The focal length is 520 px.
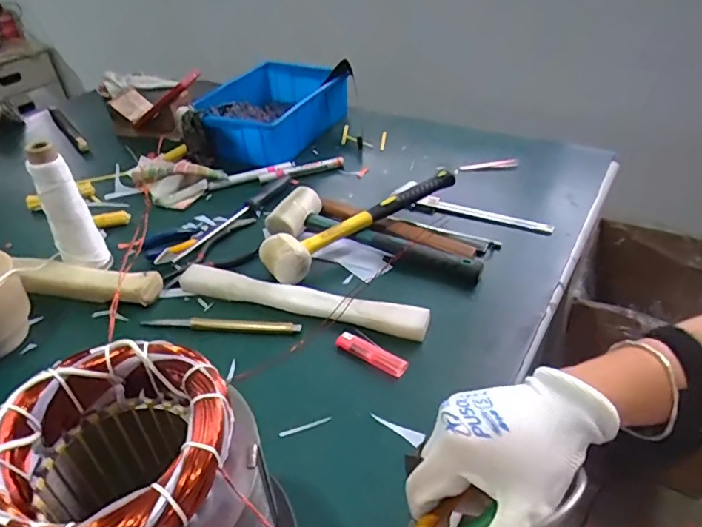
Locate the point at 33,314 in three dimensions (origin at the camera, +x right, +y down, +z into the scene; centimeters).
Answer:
(-37.1, 5.9, 60.9)

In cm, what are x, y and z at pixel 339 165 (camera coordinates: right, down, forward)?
(-1.9, -16.5, 87.5)

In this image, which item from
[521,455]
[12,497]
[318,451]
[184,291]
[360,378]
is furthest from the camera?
[184,291]

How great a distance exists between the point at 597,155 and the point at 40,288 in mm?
853

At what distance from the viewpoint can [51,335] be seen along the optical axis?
1.948ft

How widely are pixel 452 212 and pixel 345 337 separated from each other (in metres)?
0.295

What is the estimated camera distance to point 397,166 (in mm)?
965

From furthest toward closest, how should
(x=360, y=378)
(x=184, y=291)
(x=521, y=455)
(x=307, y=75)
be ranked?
(x=307, y=75), (x=184, y=291), (x=360, y=378), (x=521, y=455)

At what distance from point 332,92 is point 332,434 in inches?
27.06

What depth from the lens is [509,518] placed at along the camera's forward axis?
287 mm

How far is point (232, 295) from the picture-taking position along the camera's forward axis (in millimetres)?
617

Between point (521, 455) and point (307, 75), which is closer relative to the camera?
point (521, 455)

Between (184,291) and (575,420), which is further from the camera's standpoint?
(184,291)

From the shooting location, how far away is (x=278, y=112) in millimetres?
1098

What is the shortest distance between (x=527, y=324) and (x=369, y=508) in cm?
26.7

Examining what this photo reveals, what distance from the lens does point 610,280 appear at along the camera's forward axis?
136.0cm

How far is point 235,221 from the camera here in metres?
0.739

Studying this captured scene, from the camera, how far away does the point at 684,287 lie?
134.6 centimetres

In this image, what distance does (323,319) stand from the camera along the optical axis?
1.900 ft

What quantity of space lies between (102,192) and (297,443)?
61.0cm

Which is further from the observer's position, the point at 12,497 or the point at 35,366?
the point at 35,366

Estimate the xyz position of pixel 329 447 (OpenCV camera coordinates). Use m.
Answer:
(-0.019, 0.162, 0.457)

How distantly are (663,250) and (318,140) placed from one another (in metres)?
0.893
